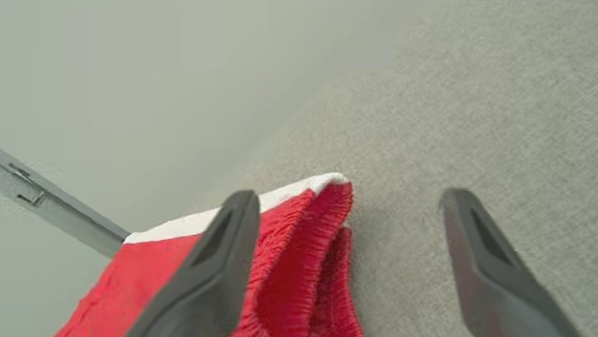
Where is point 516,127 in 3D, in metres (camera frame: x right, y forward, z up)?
(0.106, 0.220, 0.020)

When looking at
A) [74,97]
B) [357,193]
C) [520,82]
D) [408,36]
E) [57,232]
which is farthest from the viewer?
[57,232]

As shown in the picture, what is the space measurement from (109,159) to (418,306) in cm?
68.8

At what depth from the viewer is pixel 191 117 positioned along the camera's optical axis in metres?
0.755

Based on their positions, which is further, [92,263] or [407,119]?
[92,263]

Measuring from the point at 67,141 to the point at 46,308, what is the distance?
0.366 metres

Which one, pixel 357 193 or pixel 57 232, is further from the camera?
pixel 57 232

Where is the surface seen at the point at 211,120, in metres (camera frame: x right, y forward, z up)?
(-0.137, 0.762, 0.077)

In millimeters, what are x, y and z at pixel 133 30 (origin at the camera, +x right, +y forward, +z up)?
(-233, 679, 195)

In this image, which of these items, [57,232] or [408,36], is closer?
[408,36]

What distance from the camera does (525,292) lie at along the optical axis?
7.7 cm

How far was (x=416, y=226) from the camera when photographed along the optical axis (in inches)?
8.80

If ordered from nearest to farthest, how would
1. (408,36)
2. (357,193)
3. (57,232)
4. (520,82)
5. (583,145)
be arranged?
(583,145) < (520,82) < (357,193) < (408,36) < (57,232)

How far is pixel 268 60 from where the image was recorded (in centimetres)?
71.8

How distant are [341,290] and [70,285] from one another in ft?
2.717

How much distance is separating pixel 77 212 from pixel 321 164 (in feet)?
2.106

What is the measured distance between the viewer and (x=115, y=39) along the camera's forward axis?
0.683 metres

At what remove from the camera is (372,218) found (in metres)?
0.248

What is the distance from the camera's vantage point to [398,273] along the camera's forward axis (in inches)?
8.42

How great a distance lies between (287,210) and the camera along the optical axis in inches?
8.44

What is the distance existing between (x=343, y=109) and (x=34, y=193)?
2.097ft

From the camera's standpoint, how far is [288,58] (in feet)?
2.353

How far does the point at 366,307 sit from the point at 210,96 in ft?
1.903
